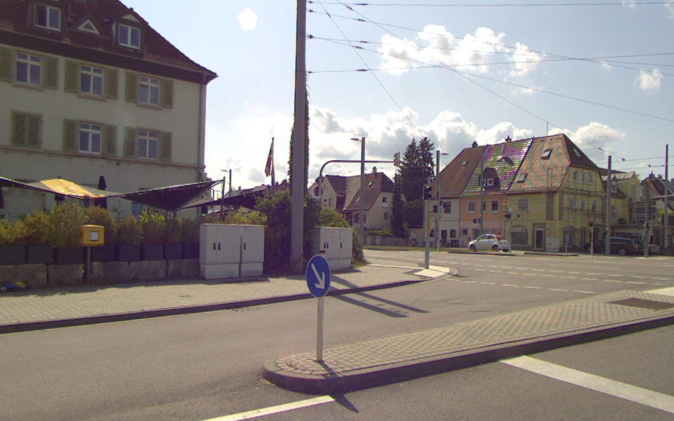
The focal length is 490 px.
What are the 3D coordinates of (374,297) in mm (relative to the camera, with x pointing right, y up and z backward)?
(808, -1846, -10878)

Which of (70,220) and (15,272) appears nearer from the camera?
(15,272)

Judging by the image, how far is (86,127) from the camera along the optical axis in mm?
25711

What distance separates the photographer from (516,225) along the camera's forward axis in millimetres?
56793

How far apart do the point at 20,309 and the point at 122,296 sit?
1.91 m

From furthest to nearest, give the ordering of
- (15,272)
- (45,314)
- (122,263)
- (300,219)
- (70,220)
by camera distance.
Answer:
(300,219)
(122,263)
(70,220)
(15,272)
(45,314)

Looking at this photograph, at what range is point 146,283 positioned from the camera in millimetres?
11585

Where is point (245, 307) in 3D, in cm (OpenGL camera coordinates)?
(-177, -180, -936)

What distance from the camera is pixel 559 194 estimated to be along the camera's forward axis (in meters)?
54.0

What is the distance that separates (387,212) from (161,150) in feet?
148

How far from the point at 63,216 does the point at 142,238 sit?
85.8 inches

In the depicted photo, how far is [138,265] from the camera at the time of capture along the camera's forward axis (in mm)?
12562

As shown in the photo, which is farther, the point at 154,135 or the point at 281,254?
the point at 154,135

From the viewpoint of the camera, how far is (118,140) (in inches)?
1045

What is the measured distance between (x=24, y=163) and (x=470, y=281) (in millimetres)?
22059

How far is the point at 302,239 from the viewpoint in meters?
17.2

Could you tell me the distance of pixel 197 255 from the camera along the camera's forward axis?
1370 cm

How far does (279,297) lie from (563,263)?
14680 millimetres

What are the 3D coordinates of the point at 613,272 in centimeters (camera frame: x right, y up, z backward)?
(909, -200, -1712)

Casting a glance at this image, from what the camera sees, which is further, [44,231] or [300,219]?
[300,219]

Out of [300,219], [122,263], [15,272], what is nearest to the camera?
[15,272]

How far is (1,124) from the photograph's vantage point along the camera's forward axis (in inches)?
911

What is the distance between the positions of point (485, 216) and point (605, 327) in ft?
178
